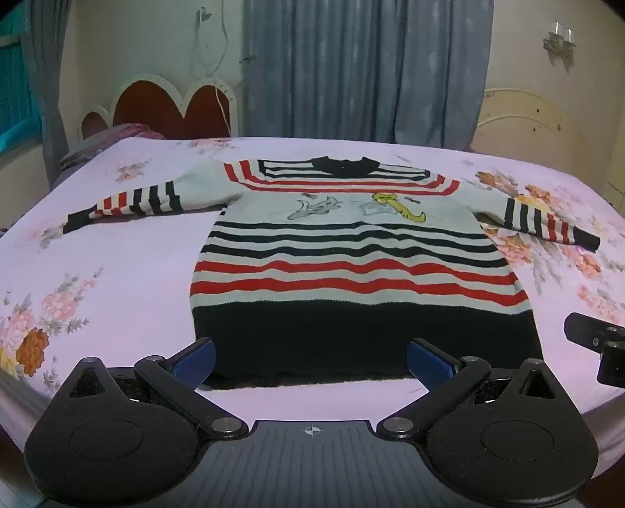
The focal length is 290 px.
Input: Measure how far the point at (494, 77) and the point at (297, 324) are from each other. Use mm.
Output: It's about 2054 millimetres.
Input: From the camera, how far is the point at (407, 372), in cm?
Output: I'd say 23.5 centimetres.
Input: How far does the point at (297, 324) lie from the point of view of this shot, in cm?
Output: Maybe 27.6 centimetres.
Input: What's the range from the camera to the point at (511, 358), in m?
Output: Depth: 0.238 metres.
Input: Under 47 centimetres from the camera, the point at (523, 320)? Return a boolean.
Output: true
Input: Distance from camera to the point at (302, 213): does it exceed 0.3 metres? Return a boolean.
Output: true
